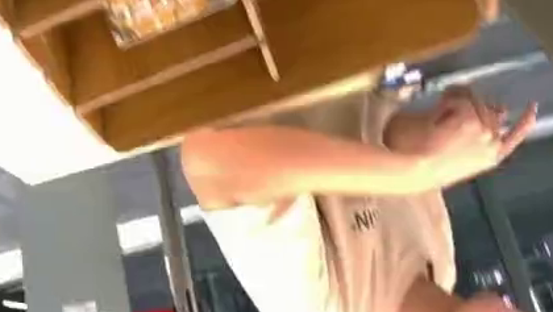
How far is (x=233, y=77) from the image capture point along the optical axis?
0.936 ft

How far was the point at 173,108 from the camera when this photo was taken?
0.943ft

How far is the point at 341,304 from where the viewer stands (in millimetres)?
714

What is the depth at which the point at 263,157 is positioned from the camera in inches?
22.81

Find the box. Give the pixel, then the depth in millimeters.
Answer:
(366, 26), 279 millimeters

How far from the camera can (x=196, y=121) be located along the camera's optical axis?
28.6 cm

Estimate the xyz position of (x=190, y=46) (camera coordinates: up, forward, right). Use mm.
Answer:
(49, 258, -39)

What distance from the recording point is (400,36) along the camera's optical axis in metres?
0.276

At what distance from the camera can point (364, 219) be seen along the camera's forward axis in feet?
2.410

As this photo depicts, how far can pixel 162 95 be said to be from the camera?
289mm

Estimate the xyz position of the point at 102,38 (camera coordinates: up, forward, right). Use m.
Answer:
(0.055, 0.265, -0.082)
